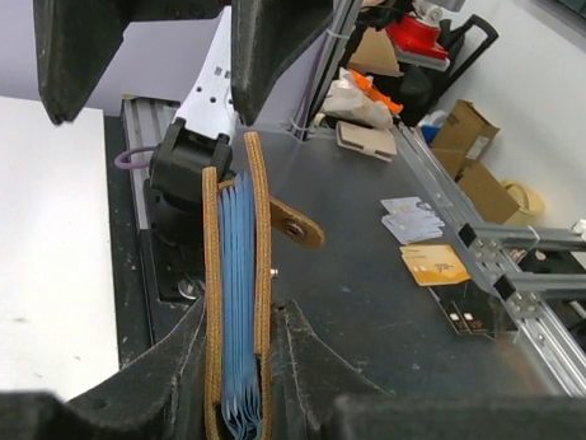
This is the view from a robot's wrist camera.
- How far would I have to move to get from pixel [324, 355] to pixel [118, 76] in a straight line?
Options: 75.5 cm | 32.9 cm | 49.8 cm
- 75.5 cm
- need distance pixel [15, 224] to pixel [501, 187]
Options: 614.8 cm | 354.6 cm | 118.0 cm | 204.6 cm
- 118.0 cm
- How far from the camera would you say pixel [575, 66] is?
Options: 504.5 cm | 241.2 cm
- 241.2 cm
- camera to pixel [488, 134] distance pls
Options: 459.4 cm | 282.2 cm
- 282.2 cm
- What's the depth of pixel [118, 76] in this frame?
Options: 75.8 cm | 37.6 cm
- 75.8 cm
